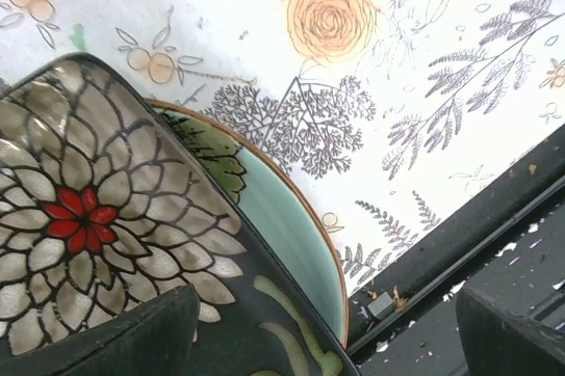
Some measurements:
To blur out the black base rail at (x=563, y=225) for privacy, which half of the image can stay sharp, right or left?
left
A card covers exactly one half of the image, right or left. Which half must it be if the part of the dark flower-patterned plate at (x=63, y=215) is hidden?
left
